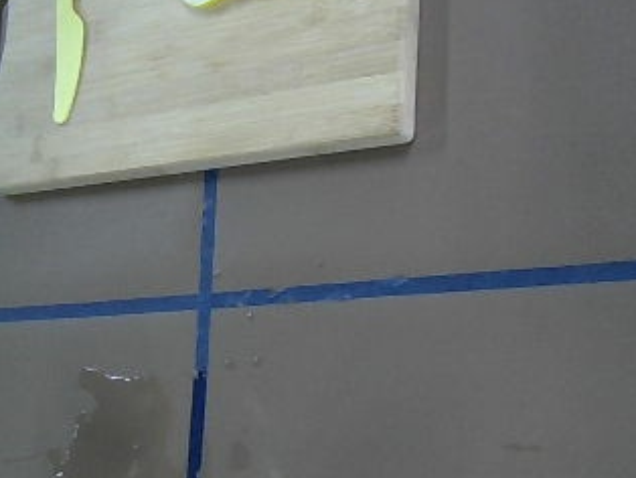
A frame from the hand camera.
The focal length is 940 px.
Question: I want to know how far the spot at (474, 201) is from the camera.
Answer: 49.5 centimeters.

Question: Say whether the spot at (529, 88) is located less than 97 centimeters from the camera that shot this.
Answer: Yes.

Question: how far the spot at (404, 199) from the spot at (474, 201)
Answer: 4.3 centimeters.

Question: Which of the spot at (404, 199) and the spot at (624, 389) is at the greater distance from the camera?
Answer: The spot at (404, 199).

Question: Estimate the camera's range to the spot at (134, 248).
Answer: 62.0 centimeters.

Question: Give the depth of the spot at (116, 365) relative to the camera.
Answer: 60.6 centimeters.

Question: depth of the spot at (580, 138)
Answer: 47.1 centimeters.

